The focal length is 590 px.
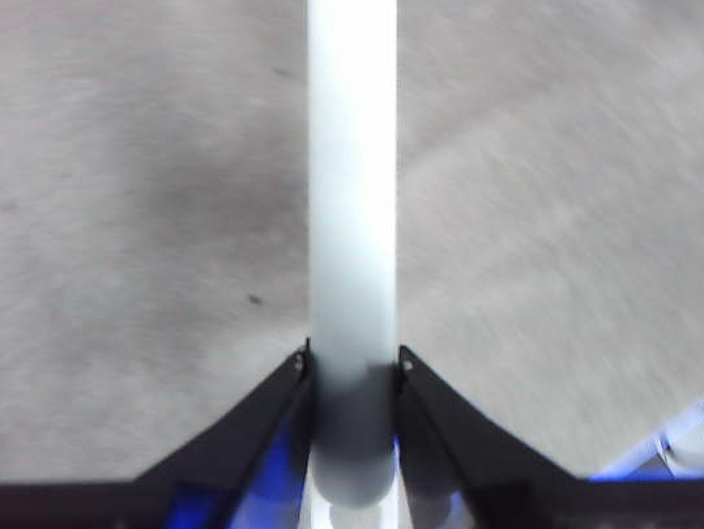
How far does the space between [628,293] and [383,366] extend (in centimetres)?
22.0

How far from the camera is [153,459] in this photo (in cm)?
25.7

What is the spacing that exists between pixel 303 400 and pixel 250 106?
0.219 m

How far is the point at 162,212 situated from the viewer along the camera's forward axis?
284 millimetres

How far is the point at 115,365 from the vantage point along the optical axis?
0.870 feet

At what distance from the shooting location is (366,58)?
110mm

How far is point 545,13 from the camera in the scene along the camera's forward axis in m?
0.330

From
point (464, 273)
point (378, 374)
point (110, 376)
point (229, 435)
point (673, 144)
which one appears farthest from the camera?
point (673, 144)

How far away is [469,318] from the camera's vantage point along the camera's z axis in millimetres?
284

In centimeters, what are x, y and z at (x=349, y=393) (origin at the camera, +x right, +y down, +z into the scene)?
(-0.1, 2.5, 11.6)

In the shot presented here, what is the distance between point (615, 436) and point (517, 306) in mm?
73

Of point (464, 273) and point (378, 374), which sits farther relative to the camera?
point (464, 273)

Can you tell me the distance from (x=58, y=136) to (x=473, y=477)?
0.277m

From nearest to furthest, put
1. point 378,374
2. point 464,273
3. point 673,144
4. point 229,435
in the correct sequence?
point 229,435 < point 378,374 < point 464,273 < point 673,144

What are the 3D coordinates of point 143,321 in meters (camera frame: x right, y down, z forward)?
(-0.095, 0.026, 0.271)

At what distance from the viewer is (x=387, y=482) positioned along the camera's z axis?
0.120m

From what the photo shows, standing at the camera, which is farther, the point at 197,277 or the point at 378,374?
the point at 197,277

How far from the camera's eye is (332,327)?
0.378 ft

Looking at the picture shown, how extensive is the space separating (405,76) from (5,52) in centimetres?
20.3

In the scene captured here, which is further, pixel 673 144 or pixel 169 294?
pixel 673 144

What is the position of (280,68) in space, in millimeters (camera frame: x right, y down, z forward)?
(-37, -102, 307)

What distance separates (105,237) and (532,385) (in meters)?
0.211

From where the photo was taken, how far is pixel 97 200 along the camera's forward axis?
283 millimetres
